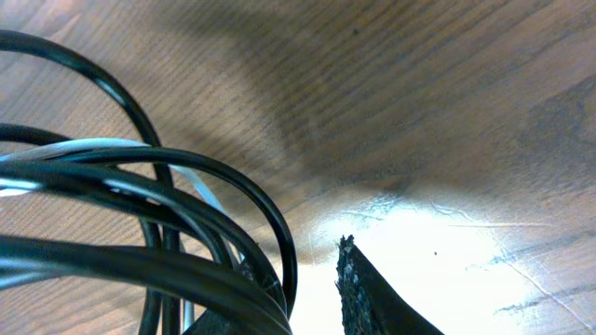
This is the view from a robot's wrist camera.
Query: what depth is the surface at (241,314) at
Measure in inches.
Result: 2.6 in.
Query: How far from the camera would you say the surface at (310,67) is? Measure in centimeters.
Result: 13.9 cm.
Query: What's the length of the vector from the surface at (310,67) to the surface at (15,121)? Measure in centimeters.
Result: 21.5 cm.
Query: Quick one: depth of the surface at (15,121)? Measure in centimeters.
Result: 20.9 cm.
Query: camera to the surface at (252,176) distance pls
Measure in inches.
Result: 6.2 in.
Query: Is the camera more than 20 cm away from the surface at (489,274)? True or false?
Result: False.
